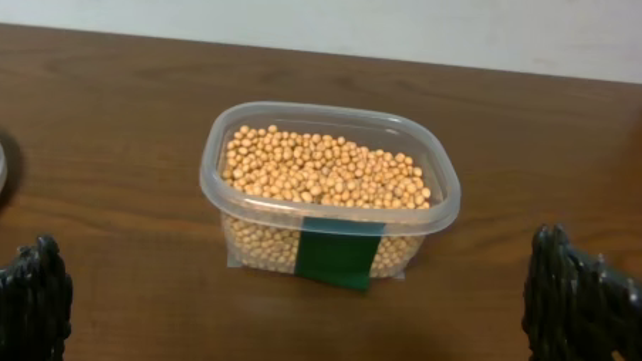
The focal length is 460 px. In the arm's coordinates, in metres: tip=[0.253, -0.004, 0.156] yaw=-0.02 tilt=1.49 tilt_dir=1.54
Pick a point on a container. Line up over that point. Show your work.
Container: pixel (269, 225)
Going straight down, the gripper lands: below the image
Offset right in the image: about -0.003 m
Offset up in the image: about 0.134 m
Image right, in the arm's axes = (cos(yaw), sin(yaw)) = (cos(-0.02), sin(-0.02)) = (1.000, -0.020)
Image up, in the arm's axes = (-sin(yaw), cos(yaw)) = (0.020, 1.000)
Move = offset right * image right + offset up * image up = -0.003 * (1.000, -0.020) + 0.134 * (0.020, 1.000) = (0.000, 0.134) m
Goal = tip + move = (0.253, -0.004) + (0.000, 0.134) = (0.253, 0.130) m
Length of the move = sqrt(0.000^2 + 0.134^2) = 0.134 m
Lined up to begin with (within 0.02 m)? 0.134 >= 0.02, so no
